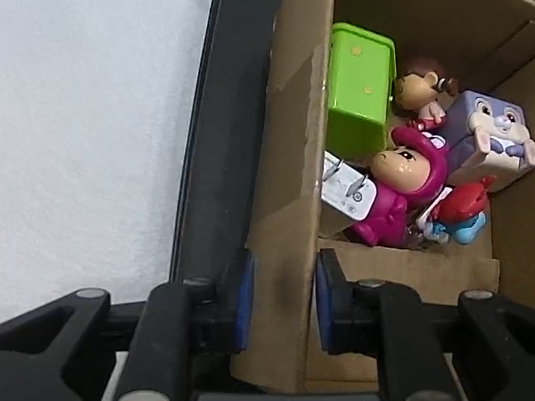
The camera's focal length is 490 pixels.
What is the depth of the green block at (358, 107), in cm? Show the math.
Real size ≈ 6.4 cm
Opposite edges: (354, 158), (365, 29)
Apparent size = sqrt((365 - 354)^2 + (158 - 29)^2) = 129 px
Depth = focal length * real size / apparent size = 490 * 6.4 / 129 = 24.3 cm
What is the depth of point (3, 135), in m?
0.228
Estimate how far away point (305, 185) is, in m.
0.157
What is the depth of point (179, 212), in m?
0.213
